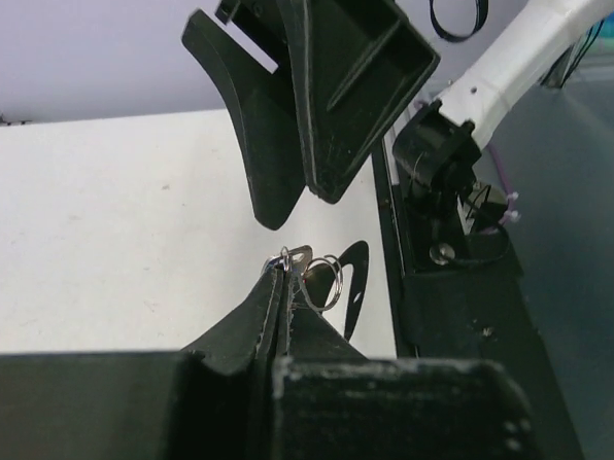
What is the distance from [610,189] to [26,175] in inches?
35.22

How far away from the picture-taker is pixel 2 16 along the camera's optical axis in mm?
643

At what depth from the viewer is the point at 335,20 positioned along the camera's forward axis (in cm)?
17.0

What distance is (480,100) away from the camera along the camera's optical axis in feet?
1.356

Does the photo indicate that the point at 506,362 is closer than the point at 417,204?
Yes

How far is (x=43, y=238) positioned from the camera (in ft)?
1.900

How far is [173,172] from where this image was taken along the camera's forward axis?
638mm

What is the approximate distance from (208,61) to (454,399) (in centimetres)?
22.0

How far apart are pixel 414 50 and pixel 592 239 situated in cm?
47.2

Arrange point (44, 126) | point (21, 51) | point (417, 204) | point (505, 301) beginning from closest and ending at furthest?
1. point (505, 301)
2. point (417, 204)
3. point (21, 51)
4. point (44, 126)

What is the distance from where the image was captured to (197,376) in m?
0.039

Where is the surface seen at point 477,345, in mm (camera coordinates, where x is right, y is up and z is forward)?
(185, -125, 442)

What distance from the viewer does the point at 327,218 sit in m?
0.564

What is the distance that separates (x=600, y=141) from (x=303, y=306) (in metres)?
0.691

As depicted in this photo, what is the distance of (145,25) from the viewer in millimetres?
652

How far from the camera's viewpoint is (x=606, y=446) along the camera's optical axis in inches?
14.99

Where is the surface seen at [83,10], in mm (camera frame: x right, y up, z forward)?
(-357, 351, 634)

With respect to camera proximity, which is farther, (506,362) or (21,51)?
(21,51)

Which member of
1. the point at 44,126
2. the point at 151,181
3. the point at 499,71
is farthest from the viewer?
the point at 44,126

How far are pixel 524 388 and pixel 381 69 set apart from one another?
1.249 ft

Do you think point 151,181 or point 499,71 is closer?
point 499,71

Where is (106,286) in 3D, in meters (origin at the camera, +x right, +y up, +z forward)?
(-0.263, -0.074, 0.522)

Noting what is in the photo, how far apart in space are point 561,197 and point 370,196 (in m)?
0.260
